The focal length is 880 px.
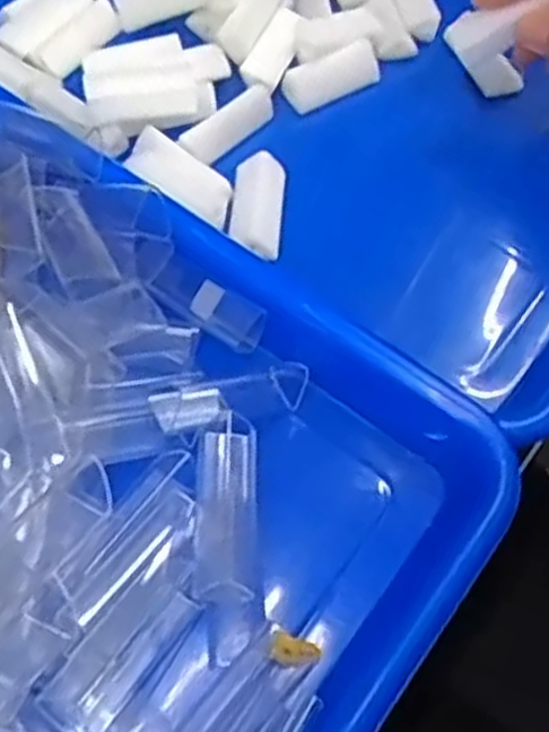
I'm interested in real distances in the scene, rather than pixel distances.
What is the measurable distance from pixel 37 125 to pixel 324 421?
0.160 m

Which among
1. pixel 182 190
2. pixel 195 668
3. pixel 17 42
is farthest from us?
pixel 17 42

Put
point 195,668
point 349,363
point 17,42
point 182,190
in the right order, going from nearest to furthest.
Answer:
point 195,668, point 349,363, point 182,190, point 17,42

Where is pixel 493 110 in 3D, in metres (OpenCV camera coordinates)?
(0.106, -0.124, 0.413)

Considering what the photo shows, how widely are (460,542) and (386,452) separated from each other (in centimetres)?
3.9

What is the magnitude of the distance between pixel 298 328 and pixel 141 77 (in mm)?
131

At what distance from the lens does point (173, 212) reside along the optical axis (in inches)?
12.89

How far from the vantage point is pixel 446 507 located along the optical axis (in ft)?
0.989

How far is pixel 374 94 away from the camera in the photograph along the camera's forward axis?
1.344 feet

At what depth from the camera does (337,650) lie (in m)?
0.296

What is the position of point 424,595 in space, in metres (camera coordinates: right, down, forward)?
(0.050, 0.076, 0.298)

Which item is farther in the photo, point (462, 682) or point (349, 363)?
point (462, 682)

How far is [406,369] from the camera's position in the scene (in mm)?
302

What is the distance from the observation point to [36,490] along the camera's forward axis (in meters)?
0.279

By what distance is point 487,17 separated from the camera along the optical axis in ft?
1.135

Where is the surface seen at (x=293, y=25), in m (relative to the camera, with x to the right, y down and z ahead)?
(0.008, -0.154, 0.386)

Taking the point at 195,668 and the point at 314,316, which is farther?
the point at 314,316

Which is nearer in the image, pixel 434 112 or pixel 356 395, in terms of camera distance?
pixel 356 395

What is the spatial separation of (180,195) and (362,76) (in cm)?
11.2

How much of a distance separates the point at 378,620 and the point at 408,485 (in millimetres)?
45

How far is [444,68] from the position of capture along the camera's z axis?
0.412 meters

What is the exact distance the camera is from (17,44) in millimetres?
398

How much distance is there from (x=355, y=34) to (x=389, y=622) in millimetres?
261
